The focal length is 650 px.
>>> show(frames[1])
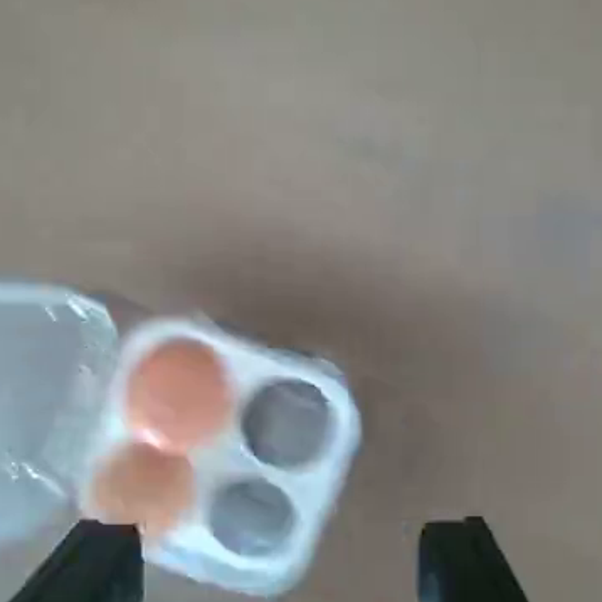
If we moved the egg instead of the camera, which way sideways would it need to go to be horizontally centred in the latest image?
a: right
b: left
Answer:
a
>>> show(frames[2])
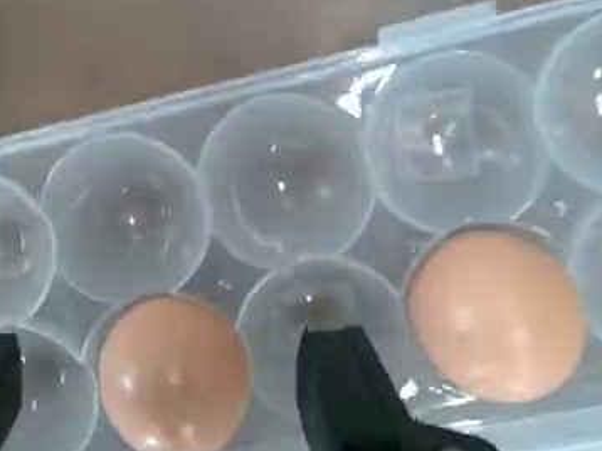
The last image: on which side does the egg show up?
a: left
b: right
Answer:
b
